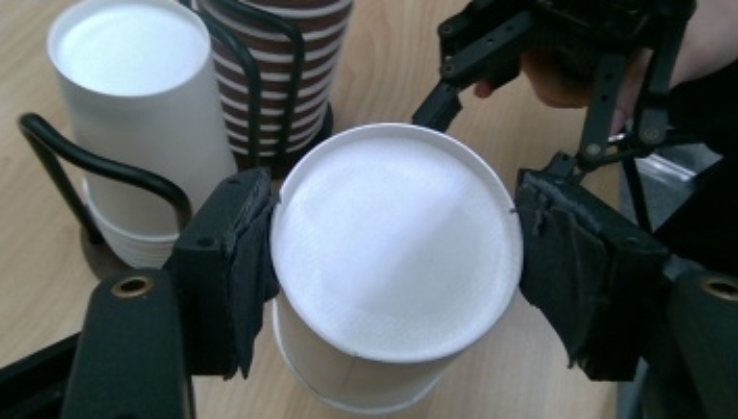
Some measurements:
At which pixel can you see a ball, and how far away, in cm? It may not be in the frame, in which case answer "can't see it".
can't see it

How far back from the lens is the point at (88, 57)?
About 14.9cm

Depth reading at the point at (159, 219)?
About 20.1cm

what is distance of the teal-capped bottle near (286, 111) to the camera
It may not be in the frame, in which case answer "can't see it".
can't see it

